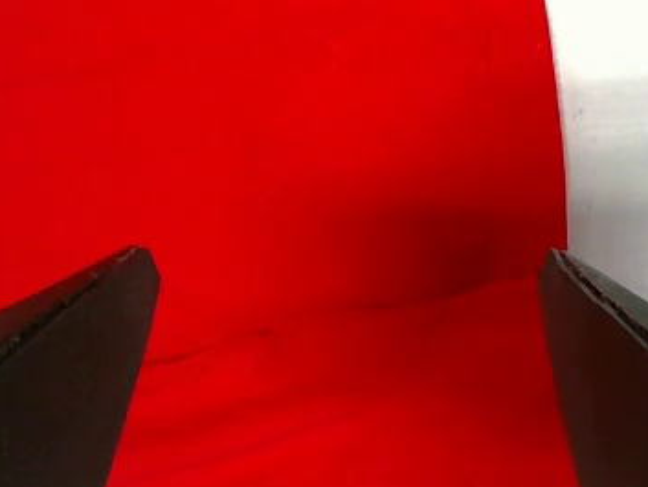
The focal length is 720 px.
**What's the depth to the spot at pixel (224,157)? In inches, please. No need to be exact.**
around 10 in

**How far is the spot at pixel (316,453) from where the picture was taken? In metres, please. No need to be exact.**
around 0.29 m

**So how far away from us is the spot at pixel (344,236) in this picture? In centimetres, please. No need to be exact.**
around 26 cm

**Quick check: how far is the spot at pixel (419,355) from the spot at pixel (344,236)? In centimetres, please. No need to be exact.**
around 5 cm

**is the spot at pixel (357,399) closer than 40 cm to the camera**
yes

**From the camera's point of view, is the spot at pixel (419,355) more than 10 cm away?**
yes

